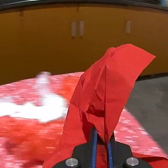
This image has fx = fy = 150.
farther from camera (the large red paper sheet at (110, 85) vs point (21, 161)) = point (21, 161)
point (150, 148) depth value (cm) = 24.3
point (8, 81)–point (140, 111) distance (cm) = 101.9
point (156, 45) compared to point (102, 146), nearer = point (102, 146)
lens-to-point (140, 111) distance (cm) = 109.1
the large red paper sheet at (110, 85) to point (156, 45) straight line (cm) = 141.7
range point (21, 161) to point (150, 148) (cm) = 23.0
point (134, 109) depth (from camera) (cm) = 112.0
